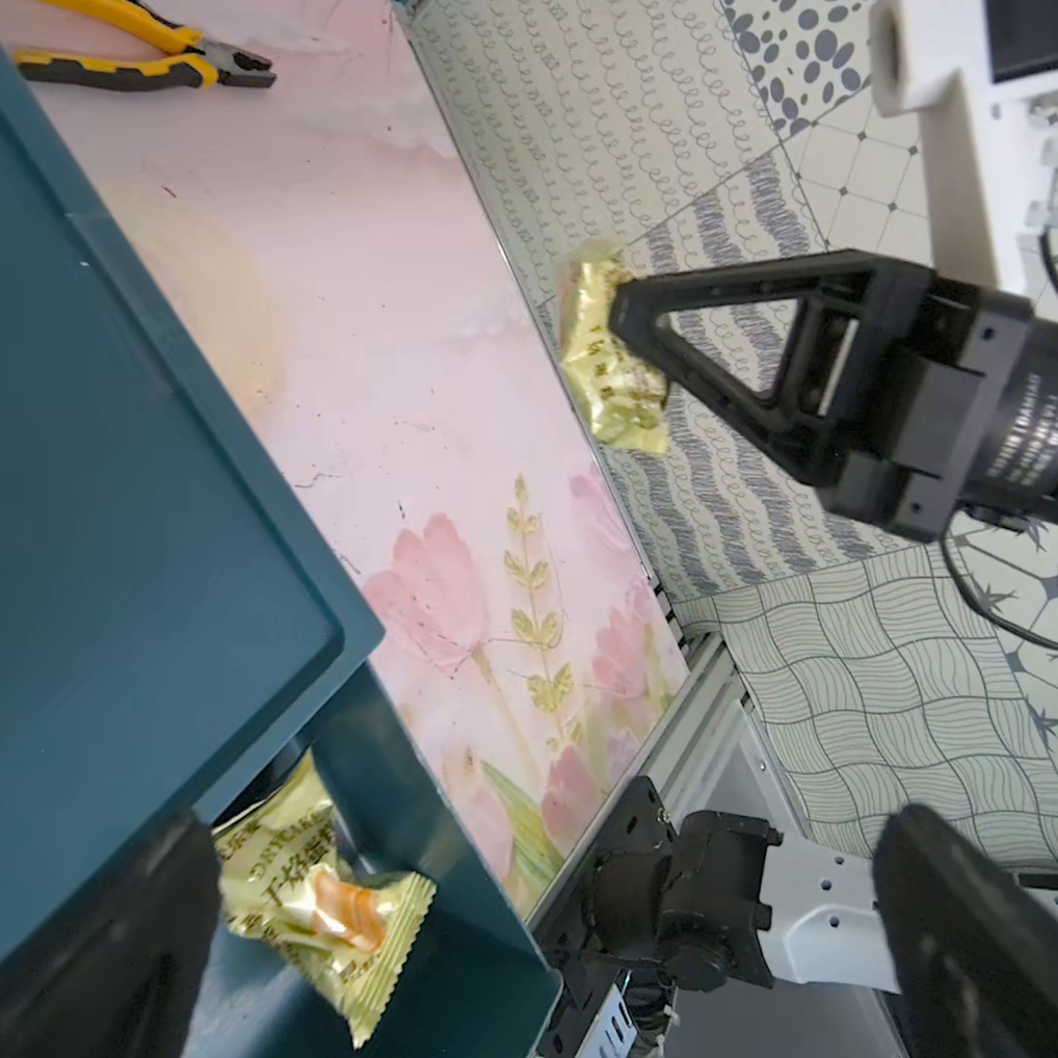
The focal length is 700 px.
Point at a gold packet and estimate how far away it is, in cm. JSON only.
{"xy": [614, 385], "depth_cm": 23.2}
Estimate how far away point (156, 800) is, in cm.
15.6
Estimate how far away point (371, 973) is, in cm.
22.1
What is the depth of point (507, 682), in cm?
53.3
